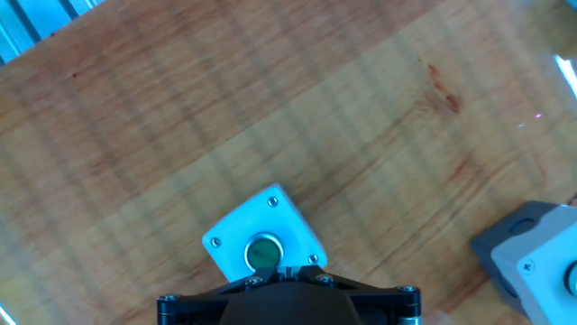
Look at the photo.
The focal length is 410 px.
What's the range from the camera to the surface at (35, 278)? 37.9 centimetres
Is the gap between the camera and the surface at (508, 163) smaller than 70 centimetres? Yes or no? Yes
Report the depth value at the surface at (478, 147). 38.3 centimetres
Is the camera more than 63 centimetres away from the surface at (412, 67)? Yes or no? No
